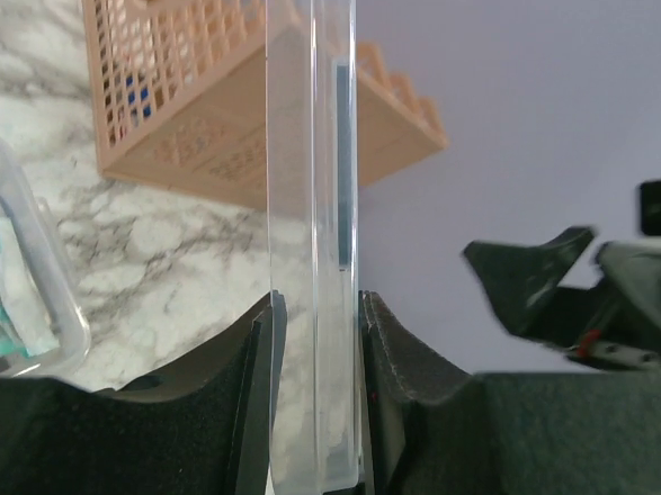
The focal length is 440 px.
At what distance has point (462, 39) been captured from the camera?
28.63 inches

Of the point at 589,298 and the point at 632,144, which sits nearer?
the point at 589,298

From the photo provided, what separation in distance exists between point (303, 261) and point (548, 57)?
703 mm

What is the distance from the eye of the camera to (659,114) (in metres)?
0.588

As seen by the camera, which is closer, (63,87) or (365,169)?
(63,87)

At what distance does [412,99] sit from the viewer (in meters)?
0.539

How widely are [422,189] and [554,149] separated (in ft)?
0.719

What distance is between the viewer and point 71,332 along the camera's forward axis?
391 millimetres

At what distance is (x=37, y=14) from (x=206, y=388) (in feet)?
1.851

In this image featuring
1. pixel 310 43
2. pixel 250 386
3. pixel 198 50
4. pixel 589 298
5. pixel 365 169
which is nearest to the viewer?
pixel 250 386

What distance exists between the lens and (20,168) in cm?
40.4

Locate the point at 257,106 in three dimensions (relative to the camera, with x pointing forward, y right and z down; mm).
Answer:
(414, -68, -132)

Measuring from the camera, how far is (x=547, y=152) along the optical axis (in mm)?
668

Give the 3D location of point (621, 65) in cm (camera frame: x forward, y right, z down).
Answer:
(60.9, 41.3, -25.8)

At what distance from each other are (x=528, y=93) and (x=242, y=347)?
719 mm

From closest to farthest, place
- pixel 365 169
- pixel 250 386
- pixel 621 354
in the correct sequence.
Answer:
pixel 250 386
pixel 621 354
pixel 365 169

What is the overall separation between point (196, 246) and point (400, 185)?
405mm

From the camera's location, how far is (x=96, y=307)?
16.43 inches

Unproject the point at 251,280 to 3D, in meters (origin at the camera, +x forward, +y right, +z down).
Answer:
(0.601, -0.106, 0.045)

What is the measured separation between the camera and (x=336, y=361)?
0.120 meters

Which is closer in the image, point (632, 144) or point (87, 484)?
point (87, 484)

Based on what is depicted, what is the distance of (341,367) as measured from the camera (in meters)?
0.120

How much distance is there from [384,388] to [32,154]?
46.0 cm
